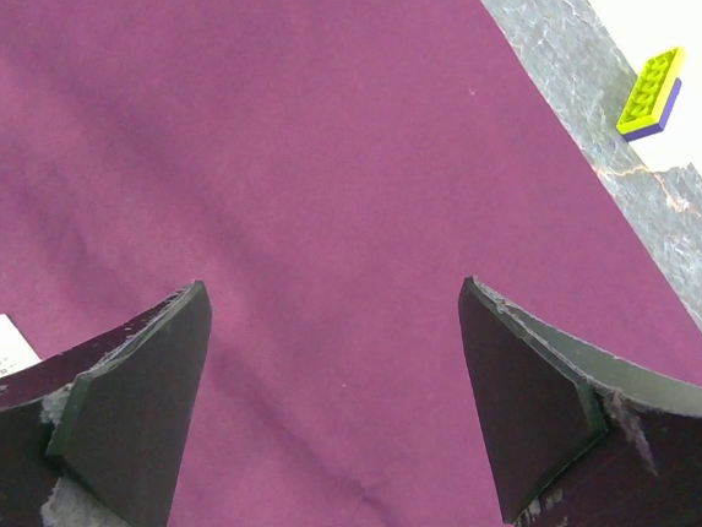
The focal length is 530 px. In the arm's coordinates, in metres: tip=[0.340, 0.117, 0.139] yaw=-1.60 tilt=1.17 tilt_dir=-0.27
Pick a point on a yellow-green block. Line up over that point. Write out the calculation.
Yellow-green block: at (653, 86)
Going straight down, the gripper lands at: (209, 317)
Offset right in the picture ≈ 0.367 m
Offset up in the picture ≈ 0.206 m
Picture right, in the arm's axes = (cos(yaw), sin(yaw)) = (cos(-1.60), sin(-1.60)) = (-0.029, -1.000)
Picture up, in the arm's axes = (-sin(yaw), cos(yaw)) = (1.000, -0.029)
Move = offset right * picture right + offset up * picture up = 0.367 * (-0.029, -1.000) + 0.206 * (1.000, -0.029) = (0.195, -0.373) m
New position = tip + move = (0.340, 0.117) + (0.195, -0.373) = (0.535, -0.256) m
Length of the move = sqrt(0.195^2 + (-0.373)^2) = 0.421 m
Lined up already (within 0.02 m)? 0.421 >= 0.02, so no
